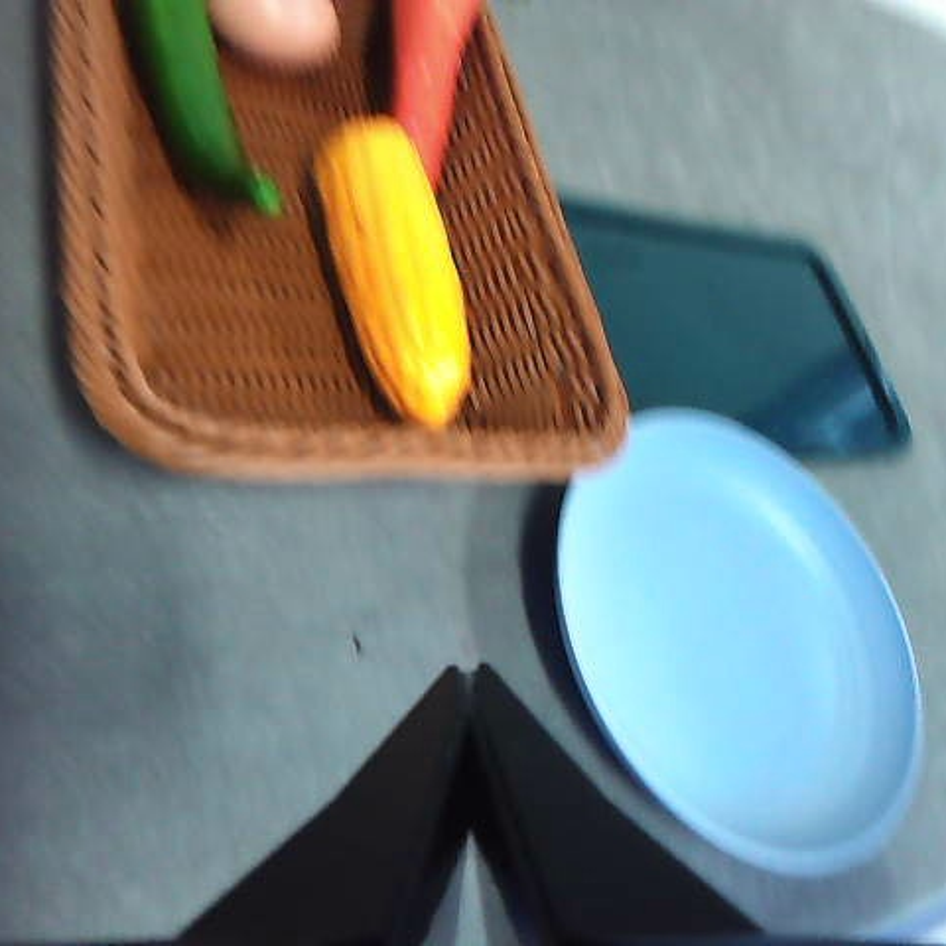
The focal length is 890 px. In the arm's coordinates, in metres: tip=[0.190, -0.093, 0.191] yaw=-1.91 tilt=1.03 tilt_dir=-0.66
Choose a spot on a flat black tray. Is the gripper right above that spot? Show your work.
Flat black tray: at (722, 324)
Going straight down, the gripper lands at: (189, 891)
Error right in the image ≈ 0.243 m
Error up in the image ≈ 0.310 m
Image right, in the arm's axes = (cos(yaw), sin(yaw)) = (cos(-1.91), sin(-1.91)) = (-0.333, -0.943)
Image up, in the arm's axes = (-sin(yaw), cos(yaw)) = (0.943, -0.333)
Move = error right × image right + error up × image up = 0.243 × (-0.333, -0.943) + 0.310 × (0.943, -0.333) = (0.211, -0.332) m
Goal = tip + move = (0.190, -0.093) + (0.211, -0.332) = (0.401, -0.425) m
Length of the move = √(0.211² + (-0.332)²) = 0.393 m
Lined up (within 0.02 m)? 0.393 ≥ 0.02, so no
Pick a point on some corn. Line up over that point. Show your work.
Corn: at (391, 270)
Going straight down, the gripper lands at: (189, 891)
Error right in the image ≈ 0.026 m
Error up in the image ≈ 0.208 m
Image right, in the arm's axes = (cos(yaw), sin(yaw)) = (cos(-1.91), sin(-1.91)) = (-0.333, -0.943)
Image up, in the arm's axes = (-sin(yaw), cos(yaw)) = (0.943, -0.333)
Move = error right × image right + error up × image up = 0.026 × (-0.333, -0.943) + 0.208 × (0.943, -0.333) = (0.187, -0.094) m
Goal = tip + move = (0.190, -0.093) + (0.187, -0.094) = (0.377, -0.187) m
Length of the move = √(0.187² + (-0.094)²) = 0.209 m
Lined up to begin with (within 0.02 m)? 0.209 ≥ 0.02, so no
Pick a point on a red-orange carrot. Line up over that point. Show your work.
Red-orange carrot: at (428, 71)
Going straight down, the gripper lands at: (189, 891)
Error right in the image ≈ 0.034 m
Error up in the image ≈ 0.325 m
Image right, in the arm's axes = (cos(yaw), sin(yaw)) = (cos(-1.91), sin(-1.91)) = (-0.333, -0.943)
Image up, in the arm's axes = (-sin(yaw), cos(yaw)) = (0.943, -0.333)
Move = error right × image right + error up × image up = 0.034 × (-0.333, -0.943) + 0.325 × (0.943, -0.333) = (0.295, -0.140) m
Goal = tip + move = (0.190, -0.093) + (0.295, -0.140) = (0.485, -0.233) m
Length of the move = √(0.295² + (-0.140)²) = 0.327 m
Lined up to begin with (within 0.02 m)? 0.327 ≥ 0.02, so no
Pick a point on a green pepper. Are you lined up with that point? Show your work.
Green pepper: at (196, 97)
Going straight down, the gripper lands at: (189, 891)
Error right in the image ≈ -0.054 m
Error up in the image ≈ 0.268 m
Image right, in the arm's axes = (cos(yaw), sin(yaw)) = (cos(-1.91), sin(-1.91)) = (-0.333, -0.943)
Image up, in the arm's axes = (-sin(yaw), cos(yaw)) = (0.943, -0.333)
Move = error right × image right + error up × image up = -0.054 × (-0.333, -0.943) + 0.268 × (0.943, -0.333) = (0.271, -0.038) m
Goal = tip + move = (0.190, -0.093) + (0.271, -0.038) = (0.461, -0.131) m
Length of the move = √(0.271² + (-0.038)²) = 0.274 m
Lined up (within 0.02 m)? 0.274 ≥ 0.02, so no
